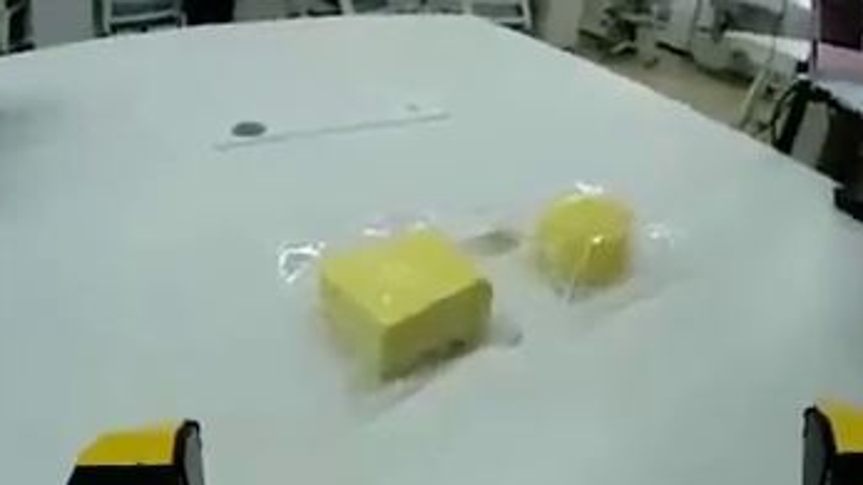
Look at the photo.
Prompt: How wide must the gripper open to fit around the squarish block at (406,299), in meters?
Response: Something like 0.100 meters.

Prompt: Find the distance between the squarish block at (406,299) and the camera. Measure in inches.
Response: 11.4 inches.

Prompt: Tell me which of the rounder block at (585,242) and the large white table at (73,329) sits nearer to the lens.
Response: The large white table, it seems.

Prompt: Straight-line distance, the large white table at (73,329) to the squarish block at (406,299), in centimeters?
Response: Approximately 23.1 centimeters.

